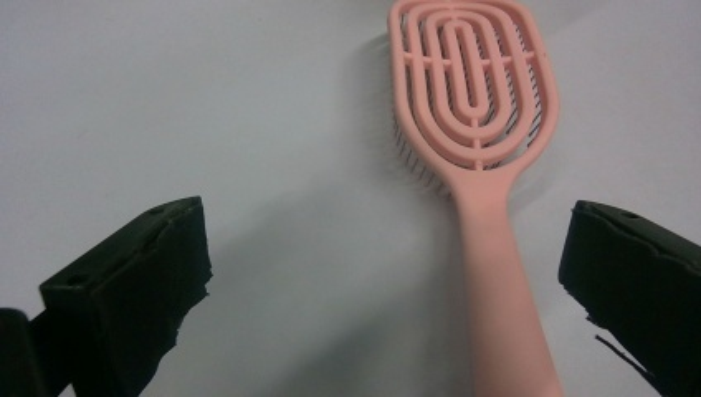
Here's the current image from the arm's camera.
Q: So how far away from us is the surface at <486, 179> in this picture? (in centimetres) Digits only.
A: 15.2
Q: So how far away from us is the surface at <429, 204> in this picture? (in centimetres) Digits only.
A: 17.5
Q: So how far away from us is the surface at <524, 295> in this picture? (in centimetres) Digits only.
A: 13.0
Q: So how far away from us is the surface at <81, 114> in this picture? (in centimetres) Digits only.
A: 20.3
